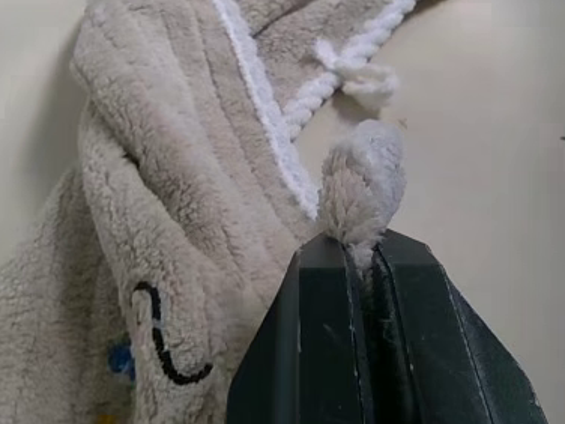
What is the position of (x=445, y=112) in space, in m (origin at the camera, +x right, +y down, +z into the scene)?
(0.062, -0.038, 0.221)

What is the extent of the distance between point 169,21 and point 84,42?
0.033 metres

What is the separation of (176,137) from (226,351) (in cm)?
6.4

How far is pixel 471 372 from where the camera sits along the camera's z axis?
6.3cm

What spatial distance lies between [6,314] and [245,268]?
0.055 metres

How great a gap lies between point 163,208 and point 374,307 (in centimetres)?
6.3

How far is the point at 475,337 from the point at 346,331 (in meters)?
0.015

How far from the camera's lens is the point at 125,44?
0.172 metres

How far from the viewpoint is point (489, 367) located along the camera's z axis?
0.065 metres

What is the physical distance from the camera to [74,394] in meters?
0.122

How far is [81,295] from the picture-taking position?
136mm

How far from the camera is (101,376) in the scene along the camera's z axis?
4.92 inches

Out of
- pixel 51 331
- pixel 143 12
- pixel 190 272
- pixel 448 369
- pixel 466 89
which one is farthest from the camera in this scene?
pixel 466 89

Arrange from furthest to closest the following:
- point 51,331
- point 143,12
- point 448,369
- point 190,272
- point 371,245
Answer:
point 143,12, point 51,331, point 190,272, point 371,245, point 448,369

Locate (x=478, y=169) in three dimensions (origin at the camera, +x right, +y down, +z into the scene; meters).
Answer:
(0.068, -0.015, 0.201)

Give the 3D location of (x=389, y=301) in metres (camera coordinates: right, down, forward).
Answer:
(0.013, 0.011, 0.070)

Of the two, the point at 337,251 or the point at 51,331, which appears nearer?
the point at 337,251

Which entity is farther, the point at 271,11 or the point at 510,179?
the point at 271,11

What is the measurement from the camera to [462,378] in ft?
0.203

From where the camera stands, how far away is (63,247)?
0.470 ft

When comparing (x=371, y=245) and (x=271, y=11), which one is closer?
(x=371, y=245)

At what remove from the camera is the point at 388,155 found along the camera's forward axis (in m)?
0.090

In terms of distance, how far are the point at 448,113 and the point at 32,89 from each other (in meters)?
0.163
